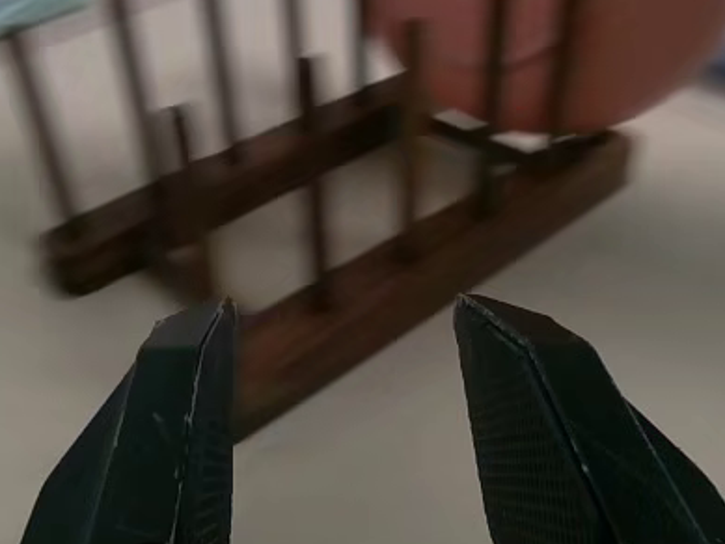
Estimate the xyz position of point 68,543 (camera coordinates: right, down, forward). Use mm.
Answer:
(-25, 23, 61)

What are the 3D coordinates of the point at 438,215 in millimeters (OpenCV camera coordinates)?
(26, -20, 264)

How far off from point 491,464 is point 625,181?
0.768ft

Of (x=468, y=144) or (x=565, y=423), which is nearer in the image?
(x=565, y=423)

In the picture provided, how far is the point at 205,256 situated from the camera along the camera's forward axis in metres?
0.182

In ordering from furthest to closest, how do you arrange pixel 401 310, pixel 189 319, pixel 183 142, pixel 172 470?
pixel 401 310 → pixel 183 142 → pixel 189 319 → pixel 172 470

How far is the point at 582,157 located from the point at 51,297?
205 millimetres

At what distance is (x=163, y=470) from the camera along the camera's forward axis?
6.6 cm

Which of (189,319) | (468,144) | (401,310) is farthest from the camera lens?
(468,144)

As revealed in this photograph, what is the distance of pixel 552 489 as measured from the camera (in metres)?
0.075

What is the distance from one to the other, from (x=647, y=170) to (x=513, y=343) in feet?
0.846

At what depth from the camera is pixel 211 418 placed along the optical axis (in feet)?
0.262

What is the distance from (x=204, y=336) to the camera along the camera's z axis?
84 mm

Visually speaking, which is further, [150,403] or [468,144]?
[468,144]

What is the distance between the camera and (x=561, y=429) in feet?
0.242

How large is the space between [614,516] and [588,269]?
0.683 ft

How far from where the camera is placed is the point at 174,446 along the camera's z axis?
0.224 ft

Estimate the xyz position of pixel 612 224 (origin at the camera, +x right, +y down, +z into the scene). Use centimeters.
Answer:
(9.2, -1.8, 28.8)

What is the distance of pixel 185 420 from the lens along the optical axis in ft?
0.232

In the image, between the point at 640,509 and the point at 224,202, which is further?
the point at 224,202

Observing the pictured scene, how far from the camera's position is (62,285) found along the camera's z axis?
0.259m

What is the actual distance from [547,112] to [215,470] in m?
0.234

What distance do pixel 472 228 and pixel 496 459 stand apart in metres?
0.169
